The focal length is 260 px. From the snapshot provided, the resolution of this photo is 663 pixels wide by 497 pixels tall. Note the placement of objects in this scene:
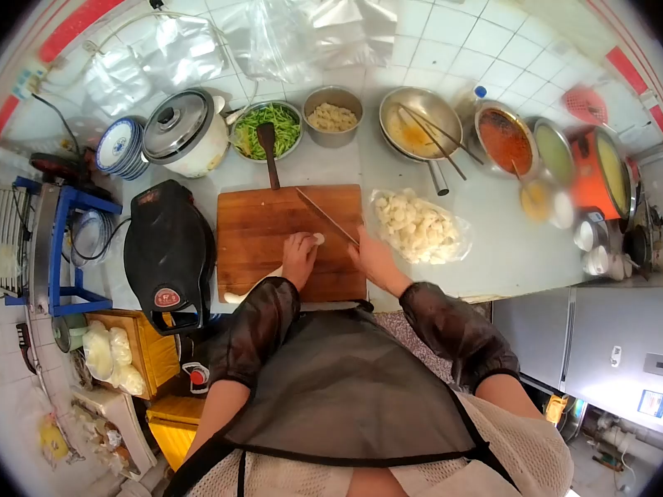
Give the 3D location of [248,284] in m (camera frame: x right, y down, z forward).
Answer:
(-0.214, 0.091, 0.629)

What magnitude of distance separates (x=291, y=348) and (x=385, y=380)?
15.9 centimetres

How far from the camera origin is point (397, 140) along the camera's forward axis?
2.132 ft

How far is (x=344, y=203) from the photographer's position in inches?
25.27

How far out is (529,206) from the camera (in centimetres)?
66.1

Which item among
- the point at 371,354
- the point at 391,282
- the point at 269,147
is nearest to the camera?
the point at 371,354

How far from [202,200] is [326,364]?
582mm

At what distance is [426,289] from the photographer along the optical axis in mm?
410

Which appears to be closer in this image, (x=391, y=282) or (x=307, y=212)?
(x=391, y=282)

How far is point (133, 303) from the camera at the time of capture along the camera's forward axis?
631mm

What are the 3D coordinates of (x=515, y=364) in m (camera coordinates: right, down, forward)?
(0.271, 0.170, 0.273)

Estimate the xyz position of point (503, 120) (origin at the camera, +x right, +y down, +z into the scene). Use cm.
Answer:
(55.2, -41.8, 60.2)

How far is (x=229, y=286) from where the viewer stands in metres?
0.624

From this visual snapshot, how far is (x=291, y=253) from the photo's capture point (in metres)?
0.558

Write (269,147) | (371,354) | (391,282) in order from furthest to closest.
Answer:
(269,147)
(391,282)
(371,354)

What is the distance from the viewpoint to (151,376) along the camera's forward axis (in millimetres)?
687

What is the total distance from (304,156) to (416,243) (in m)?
0.377

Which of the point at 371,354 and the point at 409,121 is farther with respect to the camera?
the point at 409,121

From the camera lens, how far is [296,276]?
0.552 meters

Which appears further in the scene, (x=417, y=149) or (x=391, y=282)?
(x=417, y=149)

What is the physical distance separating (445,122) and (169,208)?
77.1cm

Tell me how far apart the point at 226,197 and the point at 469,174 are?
71.8 centimetres

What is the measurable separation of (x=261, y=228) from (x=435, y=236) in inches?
17.84
